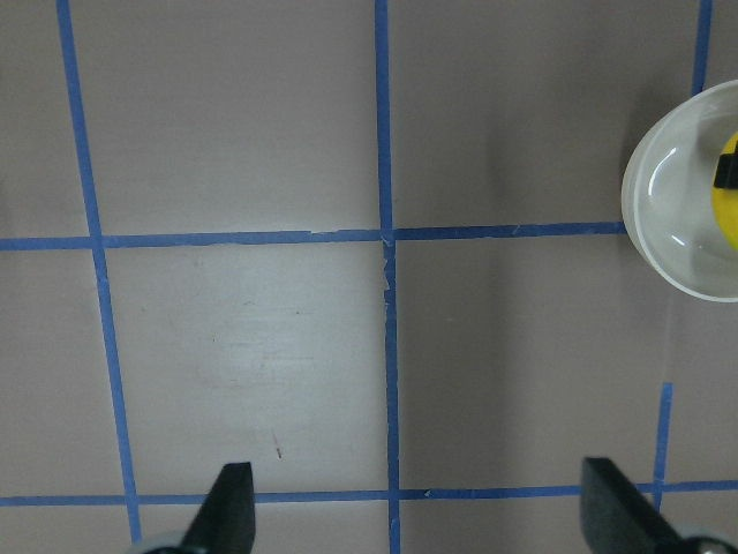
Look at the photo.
<question>What distance is pixel (601, 244) from the camera at?</question>
<answer>Estimated at 43.5 cm.</answer>
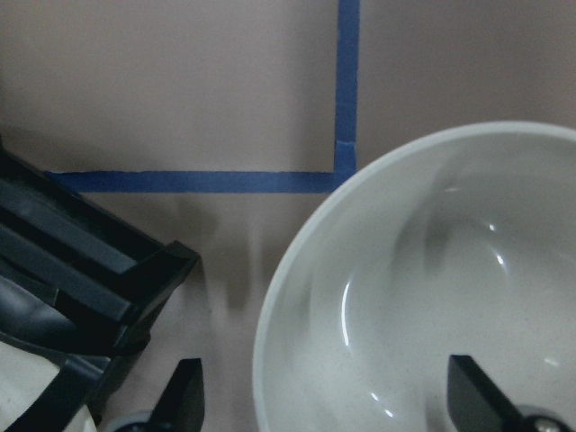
<question>What distance is pixel (552, 47) from the camera at?</question>
<answer>Estimated at 18.7 cm.</answer>
